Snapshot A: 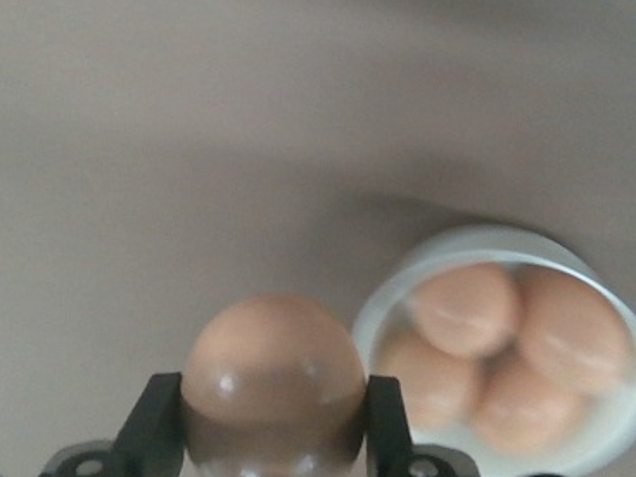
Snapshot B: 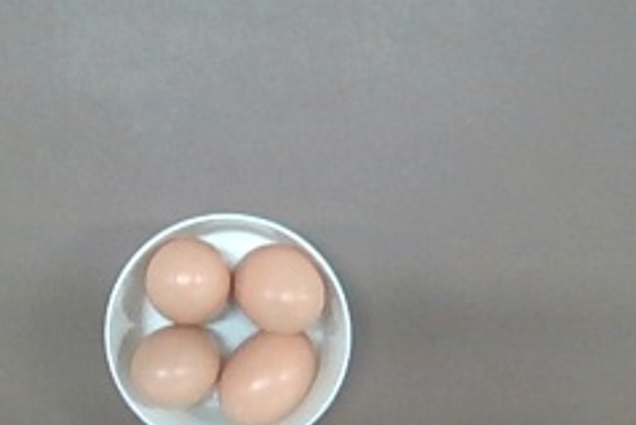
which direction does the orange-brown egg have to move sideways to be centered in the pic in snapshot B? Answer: right
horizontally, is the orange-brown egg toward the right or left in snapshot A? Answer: right
